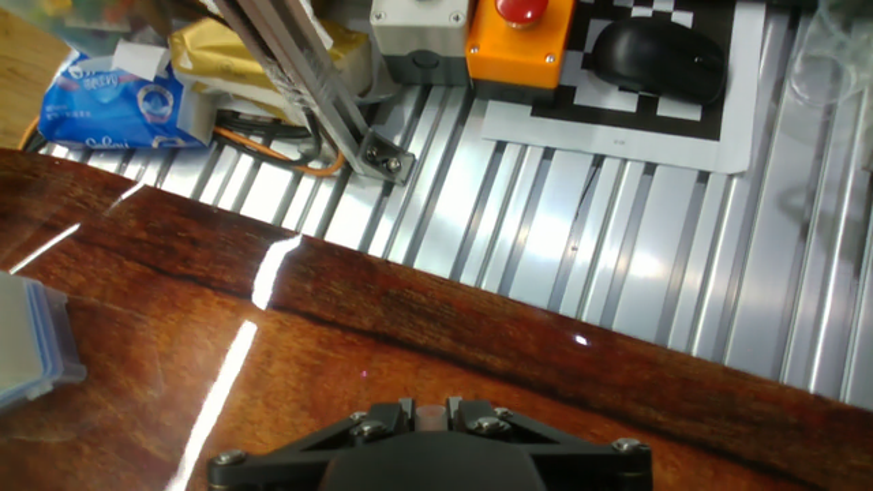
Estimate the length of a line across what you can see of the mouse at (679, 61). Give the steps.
Real size ≈ 10.6 cm
Edges: (595, 44), (727, 71)
Apparent size = sqrt((727 - 595)^2 + (71 - 44)^2) = 135 px
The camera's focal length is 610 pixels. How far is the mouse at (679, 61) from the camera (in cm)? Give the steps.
Distance from the camera = focal length * real size / apparent size = 610 * 10.6 / 135 = 47.9 cm
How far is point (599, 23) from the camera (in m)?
0.54
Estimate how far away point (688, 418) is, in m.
0.43
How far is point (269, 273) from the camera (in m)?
0.51
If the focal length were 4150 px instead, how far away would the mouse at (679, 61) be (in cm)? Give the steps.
Distance from the camera = focal length * real size / apparent size = 4150 * 10.6 / 135 = 325.9 cm
